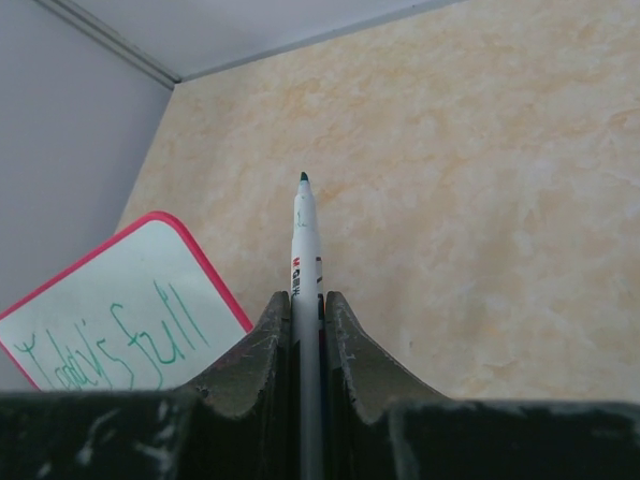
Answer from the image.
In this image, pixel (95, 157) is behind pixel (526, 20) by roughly 0.492 meters.
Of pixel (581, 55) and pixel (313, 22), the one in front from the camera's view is pixel (581, 55).
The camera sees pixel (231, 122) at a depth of 0.796 meters.
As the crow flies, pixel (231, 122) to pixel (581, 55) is 0.545 meters.
